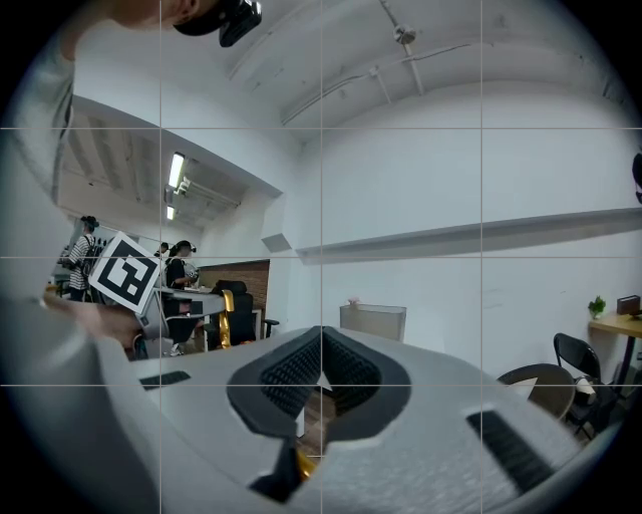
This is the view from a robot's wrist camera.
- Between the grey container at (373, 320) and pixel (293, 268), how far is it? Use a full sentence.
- Measured point to point, pixel (293, 268) and the grey container at (373, 320) are 40.6 inches apart.
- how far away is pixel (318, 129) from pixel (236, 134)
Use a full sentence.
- Going straight from pixel (236, 134) to pixel (318, 129) covers 43.8 inches.
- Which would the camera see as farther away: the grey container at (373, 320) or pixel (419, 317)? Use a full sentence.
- In this photo, of the grey container at (373, 320) and pixel (419, 317), the more distant one is pixel (419, 317).
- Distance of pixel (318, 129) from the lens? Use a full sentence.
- The scene depth at pixel (318, 129) is 68.5 inches.
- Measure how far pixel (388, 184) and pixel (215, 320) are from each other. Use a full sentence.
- In the real scene, pixel (388, 184) and pixel (215, 320) are separated by 76.3 inches, point to point.
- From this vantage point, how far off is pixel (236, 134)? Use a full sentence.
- From the lens, pixel (236, 134) is about 46.5 inches away.
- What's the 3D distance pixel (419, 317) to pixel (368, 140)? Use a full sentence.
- Pixel (368, 140) lies at a distance from pixel (419, 317) of about 65.1 inches.
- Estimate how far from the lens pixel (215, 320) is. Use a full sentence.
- The depth of pixel (215, 320) is 47.2 inches.
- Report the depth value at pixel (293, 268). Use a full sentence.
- The camera sees pixel (293, 268) at a depth of 61.2 inches.
